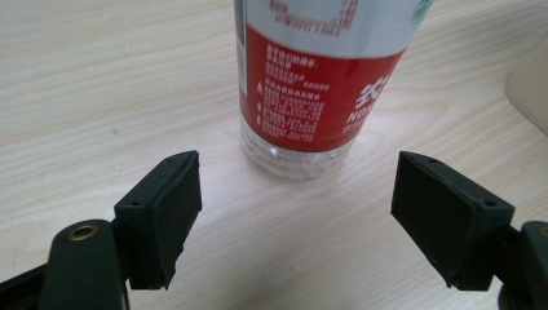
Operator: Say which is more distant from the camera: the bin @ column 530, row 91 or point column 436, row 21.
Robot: point column 436, row 21
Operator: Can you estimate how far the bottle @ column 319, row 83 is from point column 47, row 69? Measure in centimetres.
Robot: 21 cm
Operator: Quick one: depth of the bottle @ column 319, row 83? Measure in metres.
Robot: 0.09 m
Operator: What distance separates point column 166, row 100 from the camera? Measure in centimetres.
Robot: 19 cm
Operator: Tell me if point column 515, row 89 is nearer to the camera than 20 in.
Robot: yes
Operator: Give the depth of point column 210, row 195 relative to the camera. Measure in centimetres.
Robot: 15 cm
